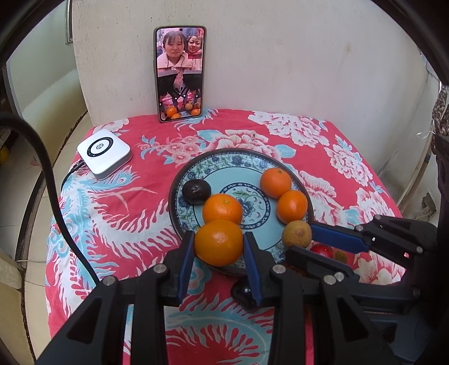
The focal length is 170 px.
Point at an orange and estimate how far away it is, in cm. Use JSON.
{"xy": [219, 241], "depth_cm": 10.7}
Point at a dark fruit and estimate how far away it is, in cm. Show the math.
Position in the image: (197, 190)
Edge pixels: (182, 191), (211, 191)
Apparent size = 211 - 182 = 29 px
Real size ~ 2.7 cm
Depth = focal length * real size / apparent size = 170 * 2.7 / 29 = 15.8 cm
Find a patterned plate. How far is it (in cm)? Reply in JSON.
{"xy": [233, 171], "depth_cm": 20.2}
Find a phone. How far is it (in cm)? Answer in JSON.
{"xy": [186, 88], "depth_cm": 23.0}
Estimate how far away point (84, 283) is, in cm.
10.6
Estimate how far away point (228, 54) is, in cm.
21.2
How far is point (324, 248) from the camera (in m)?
0.124
